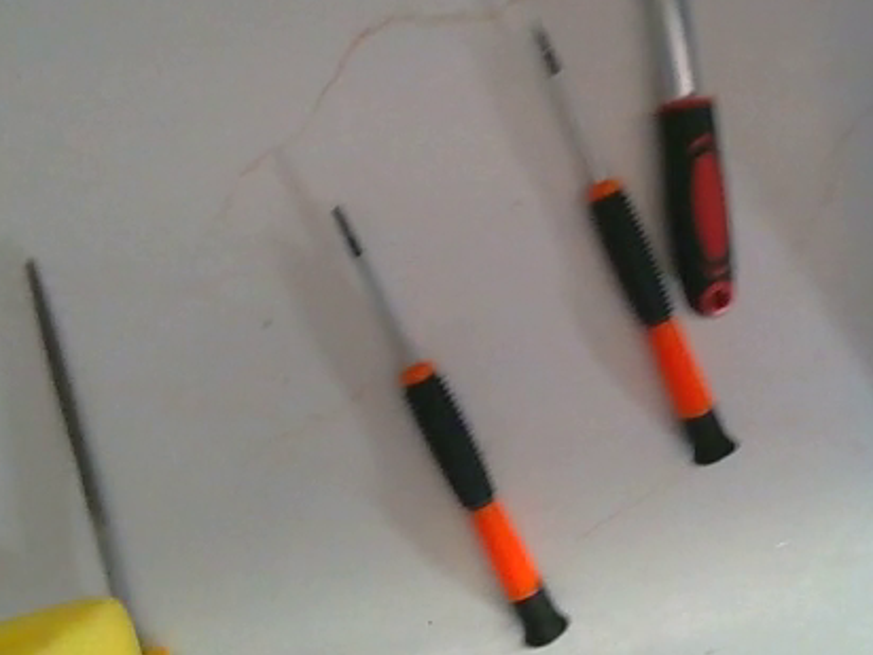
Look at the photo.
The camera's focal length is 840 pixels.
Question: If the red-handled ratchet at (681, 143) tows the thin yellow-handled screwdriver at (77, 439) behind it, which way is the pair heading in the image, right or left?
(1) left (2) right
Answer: 2

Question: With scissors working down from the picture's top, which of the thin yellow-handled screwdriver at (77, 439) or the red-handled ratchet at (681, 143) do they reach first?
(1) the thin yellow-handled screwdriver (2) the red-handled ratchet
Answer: 2

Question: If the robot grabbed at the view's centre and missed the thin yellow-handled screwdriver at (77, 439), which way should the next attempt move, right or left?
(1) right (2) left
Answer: 2

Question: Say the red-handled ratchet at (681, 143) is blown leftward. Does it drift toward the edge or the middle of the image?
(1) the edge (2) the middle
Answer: 2

